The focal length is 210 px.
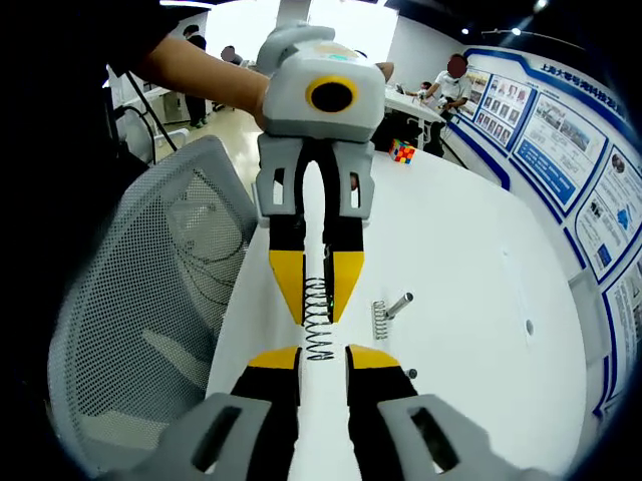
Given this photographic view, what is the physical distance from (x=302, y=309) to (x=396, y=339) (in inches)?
7.18

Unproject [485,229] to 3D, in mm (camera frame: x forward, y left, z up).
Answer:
(454, -434, 50)

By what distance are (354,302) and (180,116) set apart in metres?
3.940

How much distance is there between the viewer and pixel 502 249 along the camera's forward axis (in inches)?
16.58

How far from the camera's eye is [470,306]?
29.8 cm

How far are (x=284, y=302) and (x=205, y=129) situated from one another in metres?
3.142

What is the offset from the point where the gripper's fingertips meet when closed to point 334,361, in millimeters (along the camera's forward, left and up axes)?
(98, -7, -71)

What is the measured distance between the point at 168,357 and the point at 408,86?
4871 millimetres

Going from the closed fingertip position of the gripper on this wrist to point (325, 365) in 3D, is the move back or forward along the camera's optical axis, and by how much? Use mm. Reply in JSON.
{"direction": "forward", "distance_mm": 93}

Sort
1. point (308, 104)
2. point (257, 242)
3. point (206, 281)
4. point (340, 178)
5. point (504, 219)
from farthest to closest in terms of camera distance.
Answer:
point (504, 219), point (257, 242), point (206, 281), point (340, 178), point (308, 104)

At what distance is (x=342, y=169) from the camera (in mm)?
137

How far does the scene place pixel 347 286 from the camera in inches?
5.23

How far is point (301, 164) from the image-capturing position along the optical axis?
0.144 metres

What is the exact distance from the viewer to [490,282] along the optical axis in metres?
0.342

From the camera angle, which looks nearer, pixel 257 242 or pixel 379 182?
pixel 257 242

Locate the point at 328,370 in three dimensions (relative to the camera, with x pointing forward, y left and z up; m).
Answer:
(0.215, -0.004, -0.141)

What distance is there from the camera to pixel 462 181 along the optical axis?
2.010 ft

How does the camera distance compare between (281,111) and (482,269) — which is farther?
(482,269)

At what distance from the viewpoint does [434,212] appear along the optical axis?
44.4 cm

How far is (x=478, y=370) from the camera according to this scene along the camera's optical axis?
0.735 feet

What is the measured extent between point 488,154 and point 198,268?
348.8cm

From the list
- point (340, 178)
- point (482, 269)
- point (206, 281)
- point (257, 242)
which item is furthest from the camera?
point (482, 269)

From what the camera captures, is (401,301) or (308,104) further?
(401,301)

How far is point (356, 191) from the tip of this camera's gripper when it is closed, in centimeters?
10.3

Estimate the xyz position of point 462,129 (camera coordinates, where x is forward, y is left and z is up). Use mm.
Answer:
(2741, -2458, 2114)

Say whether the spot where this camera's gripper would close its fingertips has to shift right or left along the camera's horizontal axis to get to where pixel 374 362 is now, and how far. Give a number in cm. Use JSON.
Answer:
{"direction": "right", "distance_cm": 1.8}

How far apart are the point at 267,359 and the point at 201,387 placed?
24.3cm
